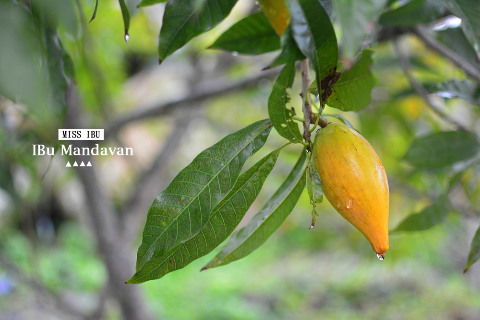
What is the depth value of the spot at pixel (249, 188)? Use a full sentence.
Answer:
The z-distance from the camera to the spot at pixel (249, 188) is 0.361 m.
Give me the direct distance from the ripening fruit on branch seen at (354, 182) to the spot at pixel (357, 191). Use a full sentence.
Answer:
The distance from the ripening fruit on branch seen at (354, 182) to the spot at pixel (357, 191) is 0.007 m.
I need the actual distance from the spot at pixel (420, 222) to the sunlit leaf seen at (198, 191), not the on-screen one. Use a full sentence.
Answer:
Between the spot at pixel (420, 222) and the sunlit leaf seen at (198, 191), the distance is 0.290 m.
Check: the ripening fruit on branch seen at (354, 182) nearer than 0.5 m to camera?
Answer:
yes
